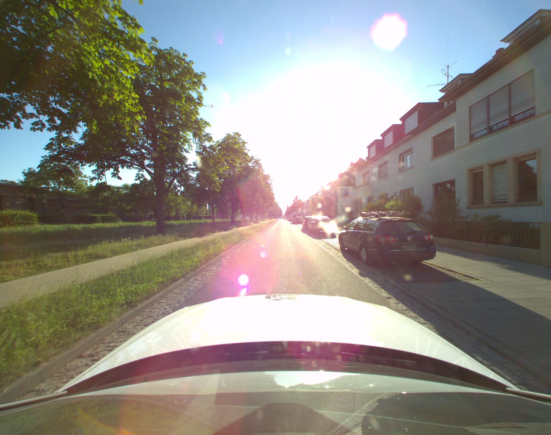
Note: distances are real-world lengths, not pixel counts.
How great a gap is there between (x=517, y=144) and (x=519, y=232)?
3.69m

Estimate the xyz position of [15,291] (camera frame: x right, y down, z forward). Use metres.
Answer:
(-5.41, 1.52, 4.23)

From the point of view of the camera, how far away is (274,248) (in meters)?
10.1

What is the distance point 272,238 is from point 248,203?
96.4ft

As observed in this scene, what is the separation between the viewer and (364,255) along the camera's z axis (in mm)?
6622

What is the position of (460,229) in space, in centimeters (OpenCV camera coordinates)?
(733, 53, 833)

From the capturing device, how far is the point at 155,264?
5.87m

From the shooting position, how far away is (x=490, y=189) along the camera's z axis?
895 centimetres

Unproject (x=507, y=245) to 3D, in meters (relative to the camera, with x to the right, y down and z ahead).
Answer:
(7.51, 0.96, 6.78)

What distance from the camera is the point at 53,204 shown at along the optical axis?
136 ft

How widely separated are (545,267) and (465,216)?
12.7 ft

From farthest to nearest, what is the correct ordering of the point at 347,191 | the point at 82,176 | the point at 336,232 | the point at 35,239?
the point at 347,191
the point at 336,232
the point at 82,176
the point at 35,239

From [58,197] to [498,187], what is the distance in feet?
200

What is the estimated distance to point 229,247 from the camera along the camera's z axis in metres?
9.76

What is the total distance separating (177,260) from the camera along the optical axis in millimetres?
6897

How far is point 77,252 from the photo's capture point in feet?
25.2

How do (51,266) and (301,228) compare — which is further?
(301,228)

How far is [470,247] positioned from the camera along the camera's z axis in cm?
764

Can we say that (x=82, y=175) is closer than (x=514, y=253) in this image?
No

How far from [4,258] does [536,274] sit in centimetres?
1421

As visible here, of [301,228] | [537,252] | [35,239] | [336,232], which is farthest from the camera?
[301,228]

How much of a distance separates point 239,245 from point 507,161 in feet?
39.8
